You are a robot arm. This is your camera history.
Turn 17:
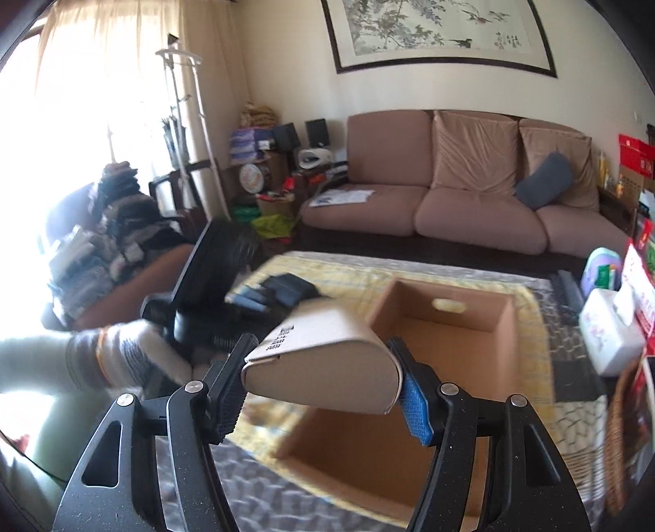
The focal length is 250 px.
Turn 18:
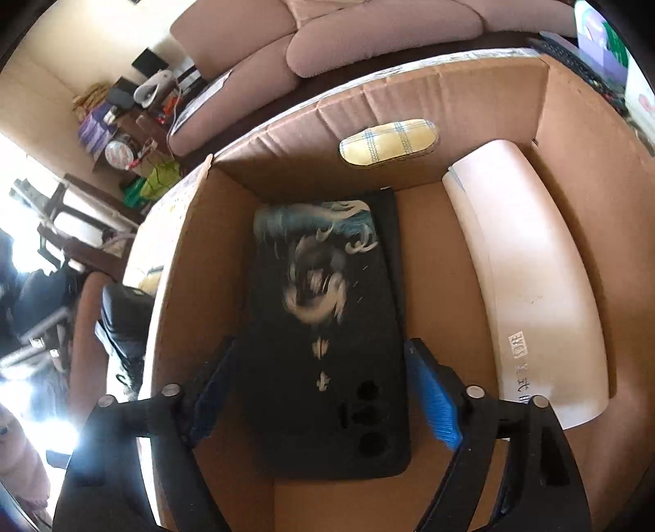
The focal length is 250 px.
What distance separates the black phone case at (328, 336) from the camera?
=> 13.2 cm
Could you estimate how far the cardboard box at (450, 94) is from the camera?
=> 9.1 cm
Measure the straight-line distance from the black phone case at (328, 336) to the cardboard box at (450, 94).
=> 14.3 cm
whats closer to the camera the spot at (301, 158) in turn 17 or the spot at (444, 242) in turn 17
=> the spot at (444, 242) in turn 17
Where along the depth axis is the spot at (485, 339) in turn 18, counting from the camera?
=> 11.1 cm
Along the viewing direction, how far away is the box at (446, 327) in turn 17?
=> 41.6 cm
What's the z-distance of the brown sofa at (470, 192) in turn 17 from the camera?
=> 112.9 cm
